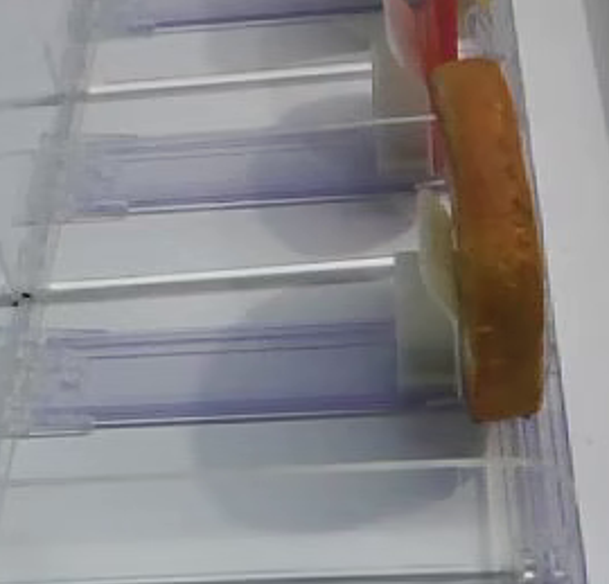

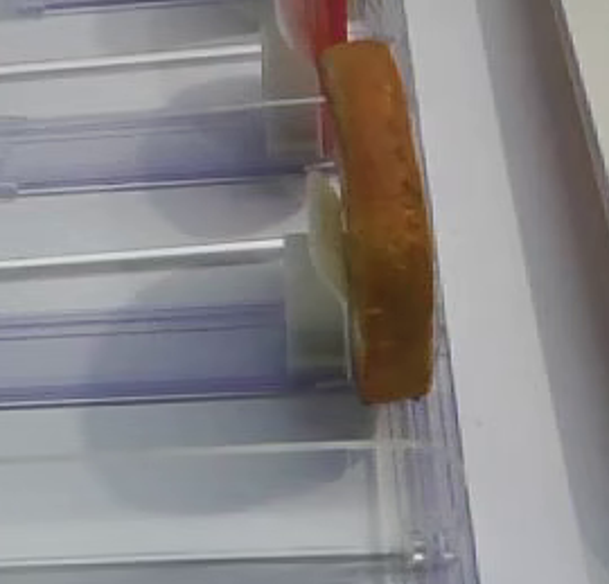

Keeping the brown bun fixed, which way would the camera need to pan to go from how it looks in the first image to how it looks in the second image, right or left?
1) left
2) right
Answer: 2
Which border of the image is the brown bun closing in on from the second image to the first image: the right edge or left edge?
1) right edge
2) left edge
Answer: 1
